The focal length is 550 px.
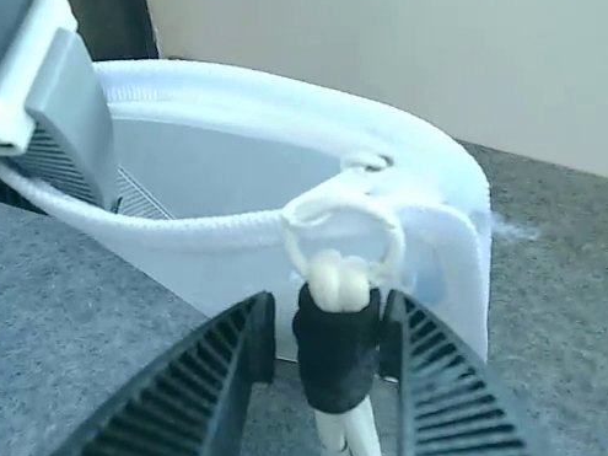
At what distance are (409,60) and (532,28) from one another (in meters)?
0.116

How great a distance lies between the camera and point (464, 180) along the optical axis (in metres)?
0.114

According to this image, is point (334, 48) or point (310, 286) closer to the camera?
point (310, 286)

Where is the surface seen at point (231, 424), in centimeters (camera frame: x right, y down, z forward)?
(-1.3, 3.6, 10.4)

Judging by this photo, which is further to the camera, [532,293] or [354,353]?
[532,293]

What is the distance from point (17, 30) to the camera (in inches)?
4.28

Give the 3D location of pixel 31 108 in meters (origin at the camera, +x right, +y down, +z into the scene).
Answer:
(-0.055, -0.024, 0.111)

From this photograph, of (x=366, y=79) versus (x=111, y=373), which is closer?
(x=111, y=373)

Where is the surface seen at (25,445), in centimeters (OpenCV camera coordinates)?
(-14.0, 10.9, 28.7)

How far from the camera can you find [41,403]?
307 mm

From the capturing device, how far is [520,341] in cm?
31.4

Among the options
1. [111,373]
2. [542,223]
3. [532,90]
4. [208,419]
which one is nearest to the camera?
[208,419]

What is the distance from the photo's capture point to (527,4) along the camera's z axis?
1.348 feet

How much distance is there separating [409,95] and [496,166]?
0.376 ft

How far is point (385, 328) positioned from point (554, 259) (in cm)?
28.7

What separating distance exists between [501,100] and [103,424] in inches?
17.66

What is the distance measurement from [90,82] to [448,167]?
8.4cm

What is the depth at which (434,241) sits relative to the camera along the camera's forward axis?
0.117 metres

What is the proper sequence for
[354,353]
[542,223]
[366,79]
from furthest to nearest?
[366,79], [542,223], [354,353]

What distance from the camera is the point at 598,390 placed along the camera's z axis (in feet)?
0.935

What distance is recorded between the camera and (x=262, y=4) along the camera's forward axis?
0.589 metres

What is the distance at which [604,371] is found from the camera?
29.4 cm

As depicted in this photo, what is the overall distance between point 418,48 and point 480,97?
2.84 inches
